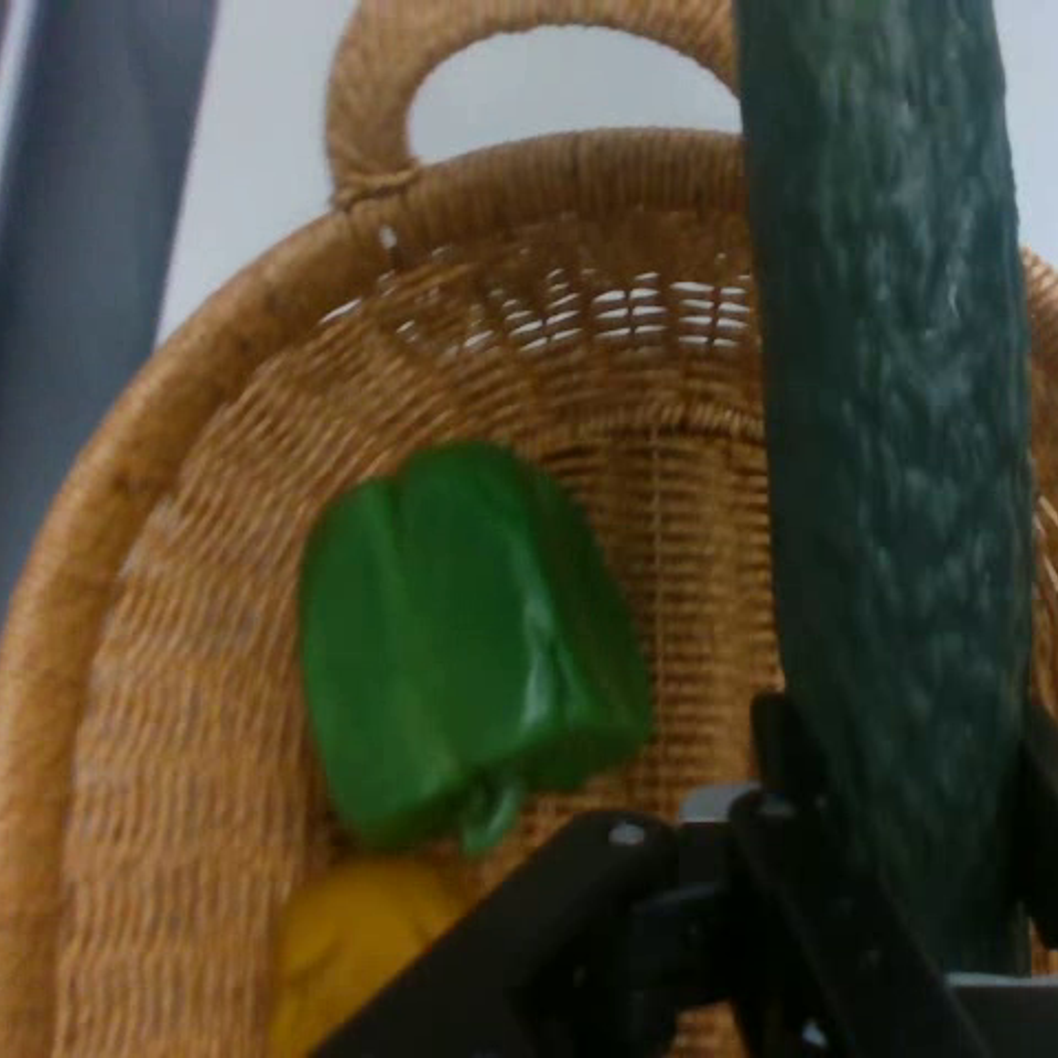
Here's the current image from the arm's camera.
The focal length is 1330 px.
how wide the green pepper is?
7.6 centimetres.
